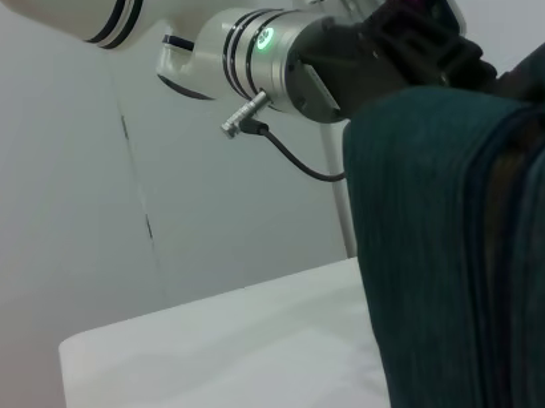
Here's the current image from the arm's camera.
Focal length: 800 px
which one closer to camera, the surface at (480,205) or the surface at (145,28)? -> The surface at (480,205)
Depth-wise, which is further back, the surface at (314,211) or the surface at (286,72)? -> The surface at (314,211)
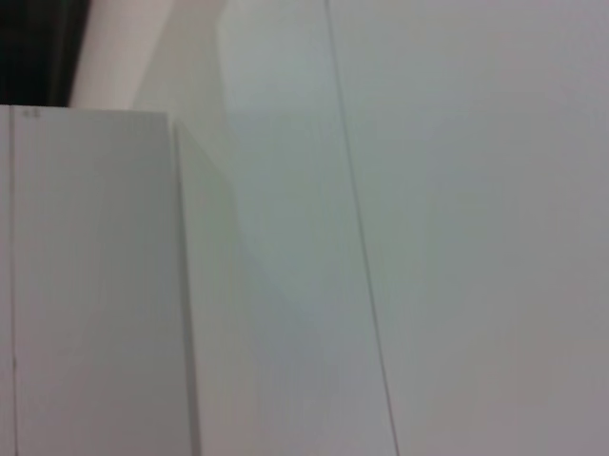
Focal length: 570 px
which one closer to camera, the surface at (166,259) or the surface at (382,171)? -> The surface at (382,171)
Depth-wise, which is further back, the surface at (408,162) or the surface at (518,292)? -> The surface at (408,162)
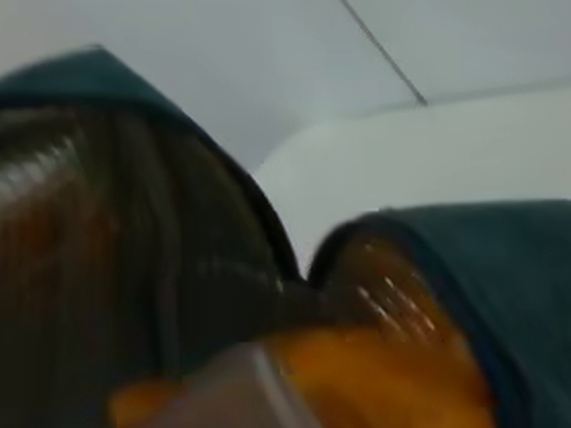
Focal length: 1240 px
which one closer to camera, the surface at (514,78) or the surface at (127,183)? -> The surface at (127,183)
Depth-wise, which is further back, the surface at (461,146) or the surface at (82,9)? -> The surface at (82,9)
